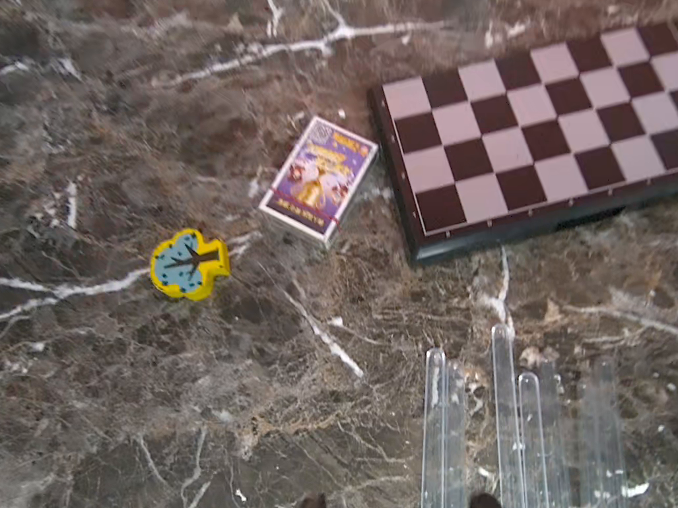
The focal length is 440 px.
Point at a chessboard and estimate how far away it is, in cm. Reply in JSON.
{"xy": [539, 139], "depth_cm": 34.7}
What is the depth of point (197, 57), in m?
0.409
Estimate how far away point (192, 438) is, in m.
0.306
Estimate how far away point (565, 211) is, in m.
0.328
